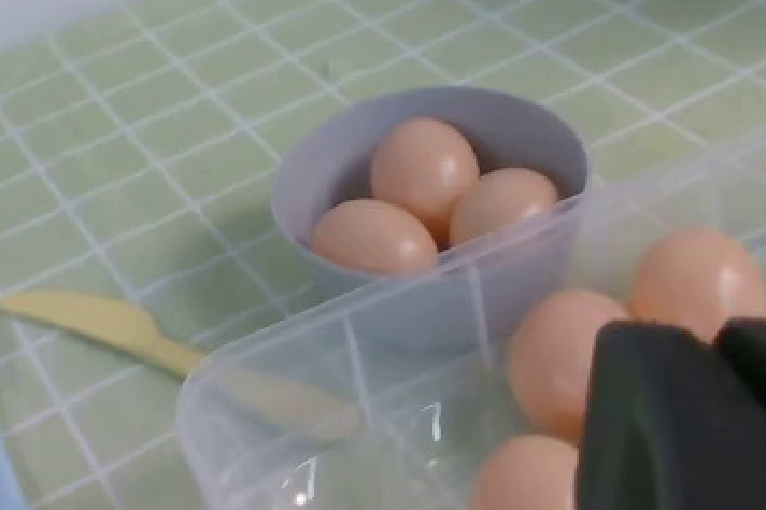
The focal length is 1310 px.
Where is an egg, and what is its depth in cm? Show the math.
Location: (556, 336)
Edges: (532, 422), (583, 292)
Size in the image = √((583 − 532)² + (422 − 292)²) = 140 px
Actual size ≈ 4.5 cm
Depth = focal length × actual size ÷ size in the image = 1310 × 4.5 ÷ 140 = 42.1 cm
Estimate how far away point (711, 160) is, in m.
0.447
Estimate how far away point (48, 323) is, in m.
0.541
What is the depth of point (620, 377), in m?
0.107
